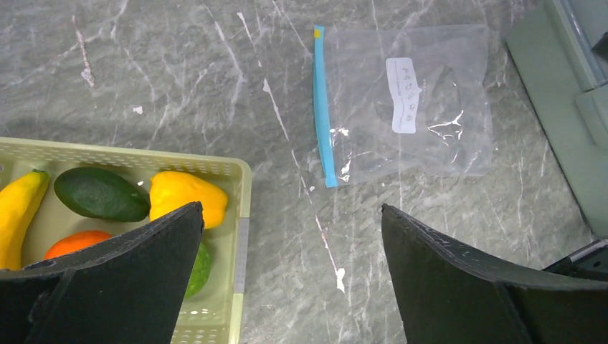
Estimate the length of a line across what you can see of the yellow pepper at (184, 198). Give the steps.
Real size ≈ 8.4 cm
Endpoints: (150, 193), (226, 205)
Apparent size = √((226 − 150)² + (205 − 193)²) = 77 px
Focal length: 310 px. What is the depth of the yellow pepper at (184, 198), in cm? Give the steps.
Depth = focal length × real size ÷ apparent size = 310 × 8.4 ÷ 77 = 33.8 cm
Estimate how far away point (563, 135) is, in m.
0.517
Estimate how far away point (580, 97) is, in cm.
46.5
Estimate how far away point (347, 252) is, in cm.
44.2
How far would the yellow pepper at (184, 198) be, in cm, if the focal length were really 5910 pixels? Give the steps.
Depth = focal length × real size ÷ apparent size = 5910 × 8.4 ÷ 77 = 644.7 cm
